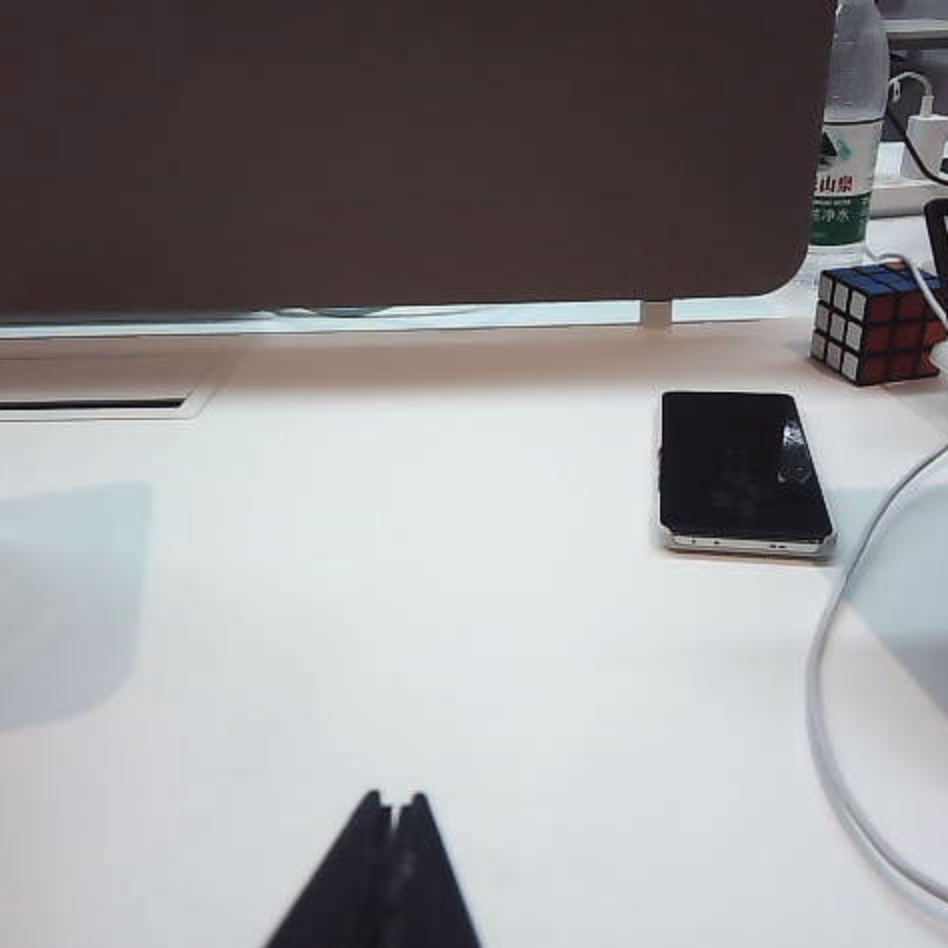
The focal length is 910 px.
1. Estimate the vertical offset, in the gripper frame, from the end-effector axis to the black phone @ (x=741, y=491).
down: 14.7 cm
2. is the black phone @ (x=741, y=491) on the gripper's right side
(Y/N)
Y
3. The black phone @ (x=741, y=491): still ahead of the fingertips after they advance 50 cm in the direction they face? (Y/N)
N
